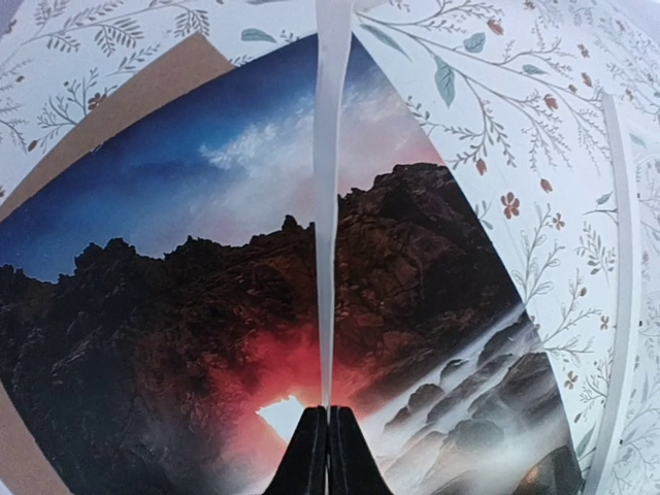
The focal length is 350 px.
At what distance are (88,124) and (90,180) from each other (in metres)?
0.037

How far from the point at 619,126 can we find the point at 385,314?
28.8 centimetres

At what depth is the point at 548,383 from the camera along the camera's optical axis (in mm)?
187

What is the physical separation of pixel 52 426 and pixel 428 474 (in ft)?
0.729

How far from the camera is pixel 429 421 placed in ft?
0.573

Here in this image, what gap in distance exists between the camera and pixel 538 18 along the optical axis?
0.771 ft

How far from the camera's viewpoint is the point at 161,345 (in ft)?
0.520

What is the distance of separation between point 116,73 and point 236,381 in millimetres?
192

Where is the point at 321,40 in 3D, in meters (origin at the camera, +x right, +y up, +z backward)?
(-0.003, 0.126, -0.195)

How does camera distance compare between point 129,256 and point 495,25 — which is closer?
point 129,256

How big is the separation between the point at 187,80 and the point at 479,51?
201 millimetres

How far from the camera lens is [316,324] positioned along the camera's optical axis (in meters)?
0.172

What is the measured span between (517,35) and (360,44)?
0.145 metres

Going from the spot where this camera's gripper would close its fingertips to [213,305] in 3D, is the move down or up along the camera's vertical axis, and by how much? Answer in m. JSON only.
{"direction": "up", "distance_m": 0.021}

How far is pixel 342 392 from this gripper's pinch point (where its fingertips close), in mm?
81

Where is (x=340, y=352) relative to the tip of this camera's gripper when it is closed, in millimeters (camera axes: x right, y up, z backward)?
(7, -4, -79)

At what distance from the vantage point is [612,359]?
20.5 cm

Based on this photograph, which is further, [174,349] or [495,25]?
[495,25]

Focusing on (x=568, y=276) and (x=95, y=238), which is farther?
(x=568, y=276)

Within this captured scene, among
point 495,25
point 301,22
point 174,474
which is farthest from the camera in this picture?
point 495,25

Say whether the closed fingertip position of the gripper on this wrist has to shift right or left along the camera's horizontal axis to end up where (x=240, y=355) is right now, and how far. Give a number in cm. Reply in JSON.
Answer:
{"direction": "left", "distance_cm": 4.3}

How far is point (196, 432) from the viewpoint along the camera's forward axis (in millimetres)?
156

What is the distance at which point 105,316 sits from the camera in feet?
0.509

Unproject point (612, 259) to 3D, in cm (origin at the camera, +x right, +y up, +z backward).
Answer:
(22.5, -1.3, -21.4)

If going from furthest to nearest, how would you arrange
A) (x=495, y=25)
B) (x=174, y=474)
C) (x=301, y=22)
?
(x=495, y=25), (x=301, y=22), (x=174, y=474)

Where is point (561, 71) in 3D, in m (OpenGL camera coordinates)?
(0.200, 0.146, -0.229)

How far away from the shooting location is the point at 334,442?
0.078m
